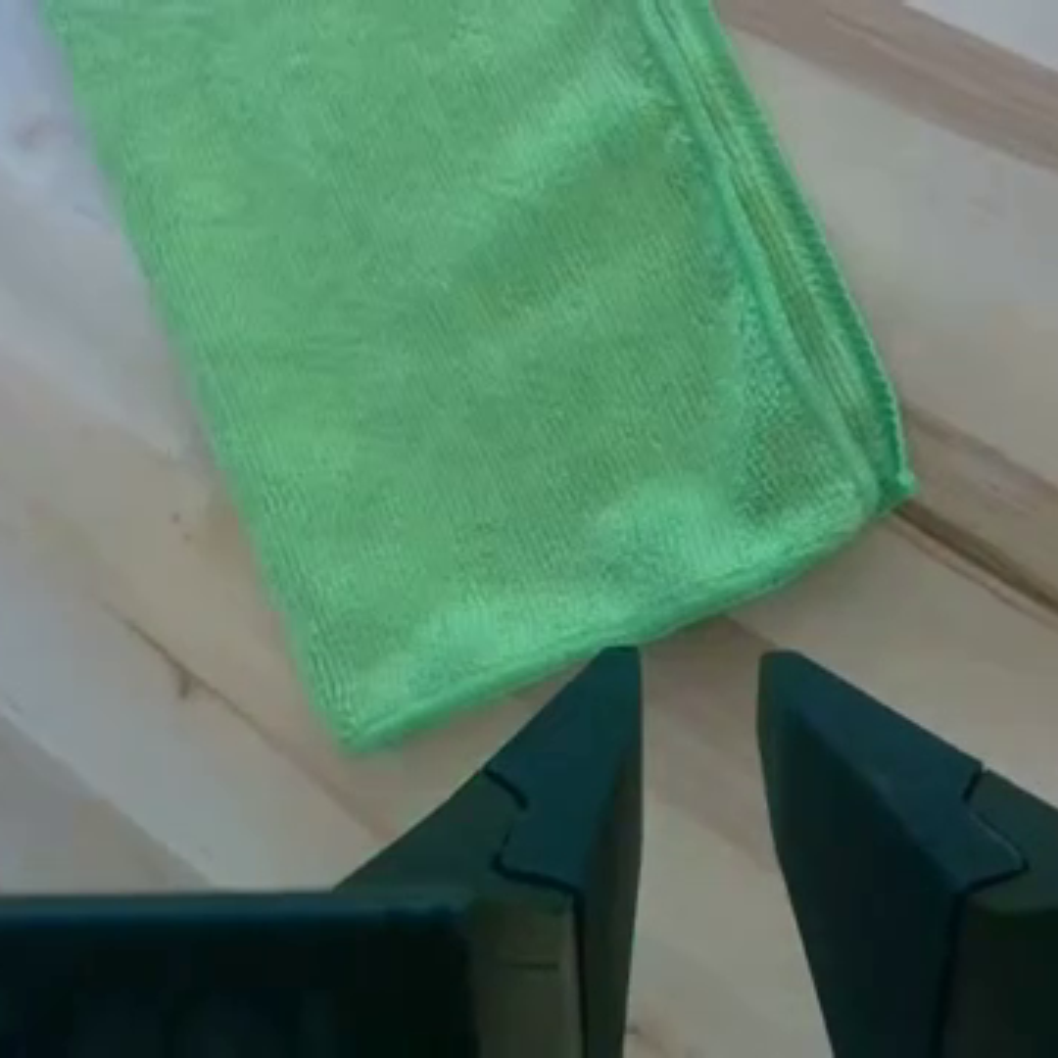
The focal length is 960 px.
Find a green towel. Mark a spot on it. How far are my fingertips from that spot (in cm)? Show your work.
Where the fingertips would meet: pixel (724, 686), depth ≈ 10.9 cm
Green towel: pixel (542, 395), depth ≈ 22.1 cm
Forward = object depth - fingertip depth = 22.1 - 10.9 = 11.2 cm
Right of the fingertips ≈ -3.1 cm
Down from the fingertips ≈ -4.8 cm
Distance = √(forward² + right² + down²) = √(11.2² + (-3.1)² + (-4.8)²) = 12.6 cm
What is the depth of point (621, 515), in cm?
21.5
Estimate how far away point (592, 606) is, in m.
0.216
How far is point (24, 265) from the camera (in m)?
0.259
